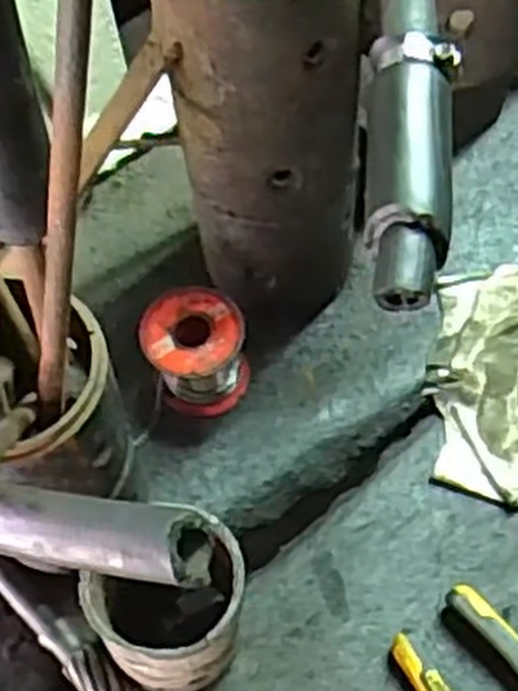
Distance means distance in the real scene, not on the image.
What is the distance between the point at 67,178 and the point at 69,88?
0.031 metres

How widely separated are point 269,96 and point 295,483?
0.219 m

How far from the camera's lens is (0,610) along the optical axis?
1.635 ft

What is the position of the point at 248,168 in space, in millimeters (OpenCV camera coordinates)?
(-4, -83, 469)

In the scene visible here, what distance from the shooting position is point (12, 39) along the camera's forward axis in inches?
10.75

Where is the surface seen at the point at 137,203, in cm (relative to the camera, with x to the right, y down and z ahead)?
(-7.5, -8.7, 62.0)

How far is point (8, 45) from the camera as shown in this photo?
0.272 metres

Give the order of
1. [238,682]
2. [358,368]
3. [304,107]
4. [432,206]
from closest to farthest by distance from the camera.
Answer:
[432,206], [304,107], [238,682], [358,368]

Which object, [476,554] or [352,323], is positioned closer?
[476,554]

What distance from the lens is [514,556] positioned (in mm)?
510

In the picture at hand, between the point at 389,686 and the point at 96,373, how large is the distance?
23.8 cm

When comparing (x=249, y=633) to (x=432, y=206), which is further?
(x=249, y=633)

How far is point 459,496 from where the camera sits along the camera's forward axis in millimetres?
522

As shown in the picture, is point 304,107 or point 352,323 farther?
point 352,323

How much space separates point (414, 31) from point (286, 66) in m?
0.076

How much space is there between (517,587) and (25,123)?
1.167ft

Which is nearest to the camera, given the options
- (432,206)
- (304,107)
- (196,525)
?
(196,525)

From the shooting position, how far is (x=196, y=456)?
540 millimetres

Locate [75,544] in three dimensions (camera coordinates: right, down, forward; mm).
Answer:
(-42, 46, 221)

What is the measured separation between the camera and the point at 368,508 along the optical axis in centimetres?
52.6

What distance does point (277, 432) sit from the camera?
0.545m

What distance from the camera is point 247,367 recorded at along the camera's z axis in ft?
1.832

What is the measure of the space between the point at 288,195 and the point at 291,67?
0.082 metres
